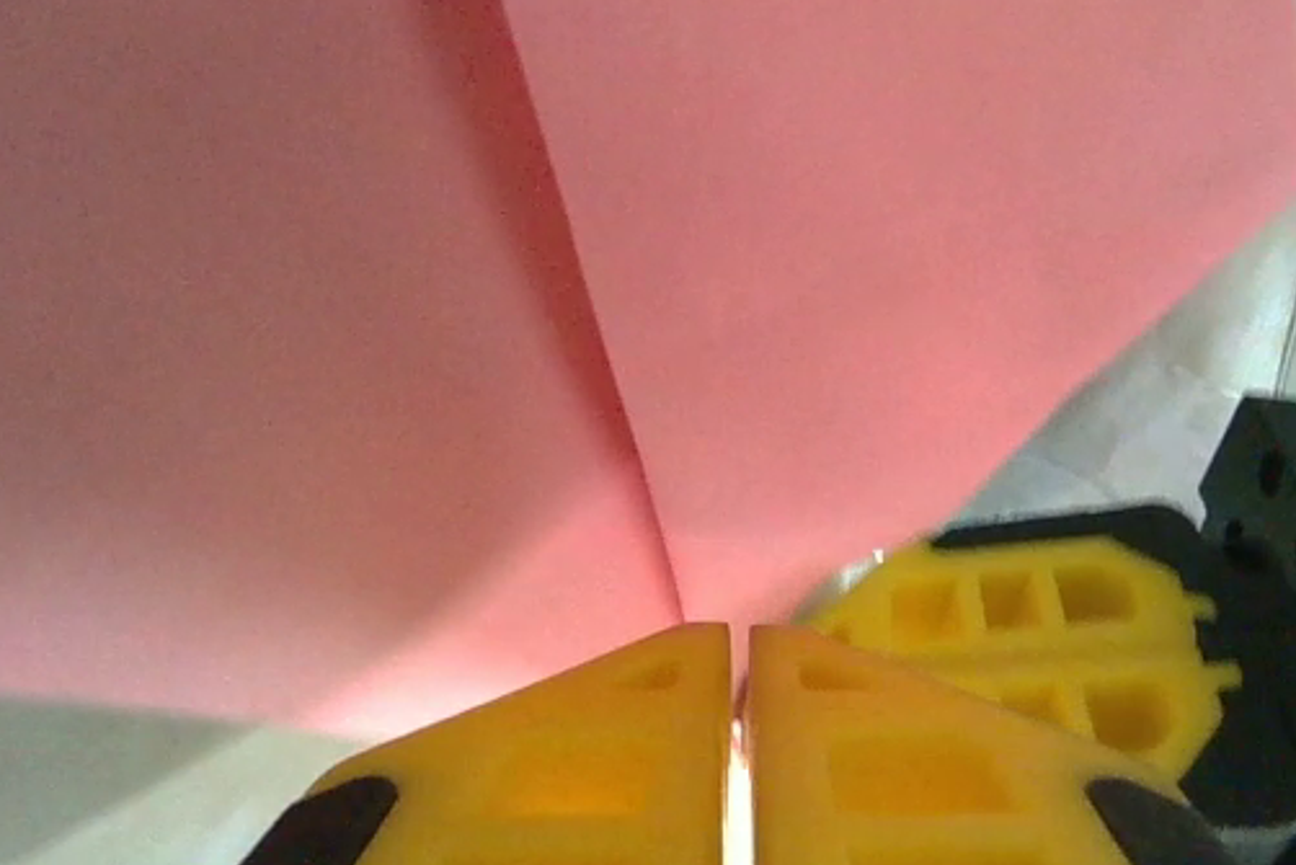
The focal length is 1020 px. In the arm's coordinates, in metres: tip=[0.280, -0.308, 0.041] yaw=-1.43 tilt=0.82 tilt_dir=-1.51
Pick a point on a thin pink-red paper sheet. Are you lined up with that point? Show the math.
Thin pink-red paper sheet: at (458, 280)
Spot straight below the gripper: (562, 539)
Error right in the picture ≈ -0.008 m
Error up in the picture ≈ 0.035 m
Picture right, in the arm's axes = (cos(yaw), sin(yaw)) = (cos(-1.43), sin(-1.43)) = (0.140, -0.990)
Picture up, in the arm's axes = (-sin(yaw), cos(yaw)) = (0.990, 0.140)
Move = error right × picture right + error up × picture up = -0.008 × (0.140, -0.990) + 0.035 × (0.990, 0.140) = (0.034, 0.013) m
Goal = tip + move = (0.280, -0.308) + (0.034, 0.013) = (0.314, -0.295) m
Length of the move = √(0.034² + 0.013²) = 0.036 m
Lined up (within 0.02 m)? 0.036 ≥ 0.02, so no
